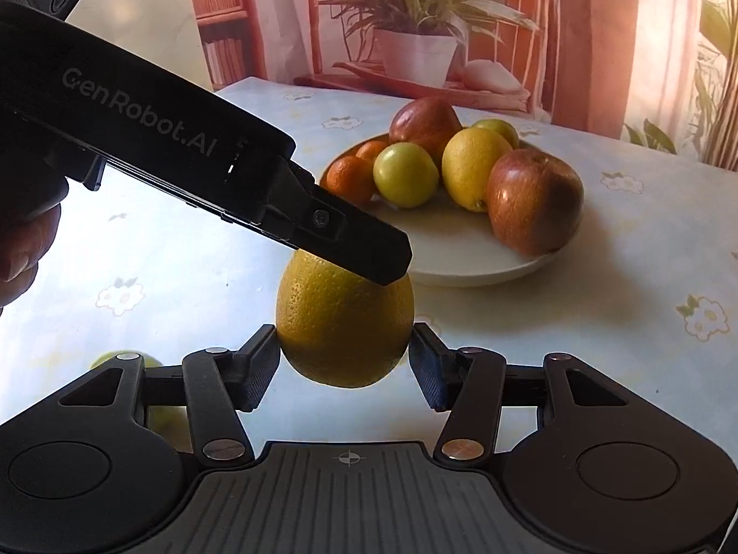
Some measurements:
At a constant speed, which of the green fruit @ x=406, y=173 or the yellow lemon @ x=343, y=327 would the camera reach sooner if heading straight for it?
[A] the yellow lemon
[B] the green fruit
A
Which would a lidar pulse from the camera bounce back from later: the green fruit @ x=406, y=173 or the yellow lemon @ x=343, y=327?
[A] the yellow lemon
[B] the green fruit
B
